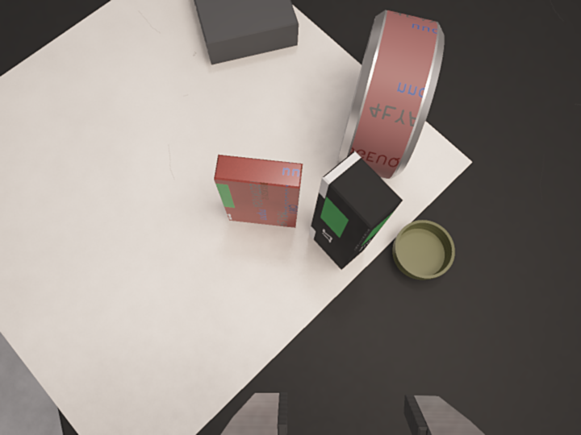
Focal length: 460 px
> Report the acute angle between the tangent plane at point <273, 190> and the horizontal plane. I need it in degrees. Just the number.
90
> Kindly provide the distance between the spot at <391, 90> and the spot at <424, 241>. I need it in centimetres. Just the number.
9.9
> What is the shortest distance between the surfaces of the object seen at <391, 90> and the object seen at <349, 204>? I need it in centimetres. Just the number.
1.7
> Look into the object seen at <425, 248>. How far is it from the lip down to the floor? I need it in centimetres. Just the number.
1.0
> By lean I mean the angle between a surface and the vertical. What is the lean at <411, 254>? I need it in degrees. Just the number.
90
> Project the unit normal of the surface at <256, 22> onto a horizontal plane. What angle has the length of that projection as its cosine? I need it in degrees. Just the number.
90
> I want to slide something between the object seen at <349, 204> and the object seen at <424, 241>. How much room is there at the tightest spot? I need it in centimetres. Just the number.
1.5
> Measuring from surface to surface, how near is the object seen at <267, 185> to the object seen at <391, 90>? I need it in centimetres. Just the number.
2.7
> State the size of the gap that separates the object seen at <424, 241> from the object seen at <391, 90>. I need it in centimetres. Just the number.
2.8
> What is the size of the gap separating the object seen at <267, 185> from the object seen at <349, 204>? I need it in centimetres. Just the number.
0.9
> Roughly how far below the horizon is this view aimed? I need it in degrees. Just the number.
73
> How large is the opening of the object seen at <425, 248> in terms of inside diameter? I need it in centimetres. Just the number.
3.0
